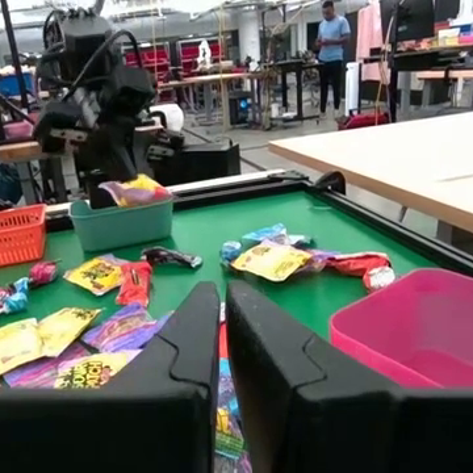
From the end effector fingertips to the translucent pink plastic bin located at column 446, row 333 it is 12.5 inches.
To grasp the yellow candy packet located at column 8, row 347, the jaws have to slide left.
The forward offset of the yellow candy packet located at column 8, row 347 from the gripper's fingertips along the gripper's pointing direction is 9.6 inches.
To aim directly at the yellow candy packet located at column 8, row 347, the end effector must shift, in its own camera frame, down.
